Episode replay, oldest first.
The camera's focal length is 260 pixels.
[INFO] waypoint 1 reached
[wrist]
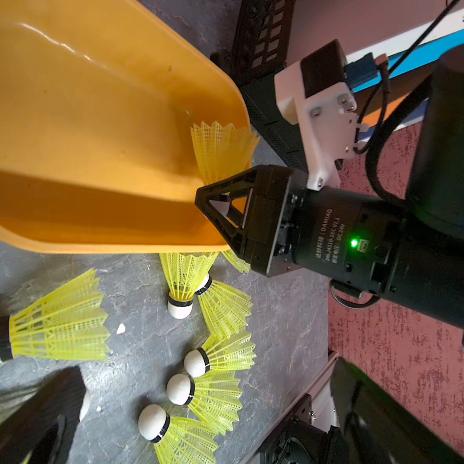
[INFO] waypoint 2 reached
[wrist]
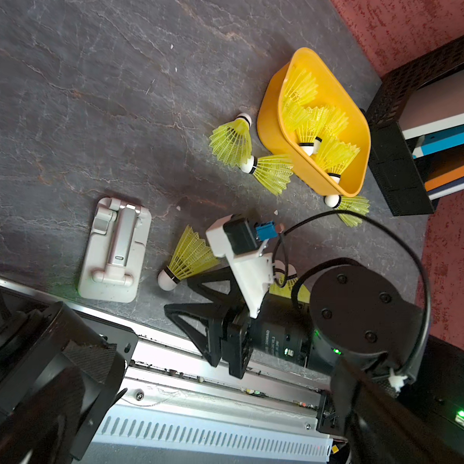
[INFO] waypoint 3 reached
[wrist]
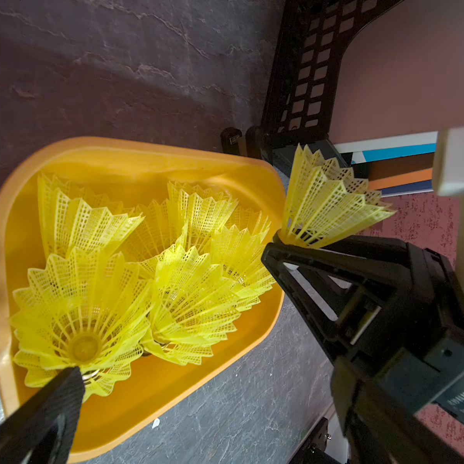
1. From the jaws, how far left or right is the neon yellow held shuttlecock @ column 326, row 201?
right 6.8 centimeters
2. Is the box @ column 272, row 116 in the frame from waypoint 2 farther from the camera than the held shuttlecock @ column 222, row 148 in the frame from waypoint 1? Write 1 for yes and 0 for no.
1
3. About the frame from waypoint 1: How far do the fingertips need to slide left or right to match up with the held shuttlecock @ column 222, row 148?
right 1.3 centimeters
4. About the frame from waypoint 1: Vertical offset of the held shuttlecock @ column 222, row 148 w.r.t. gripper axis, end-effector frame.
up 4.4 centimeters
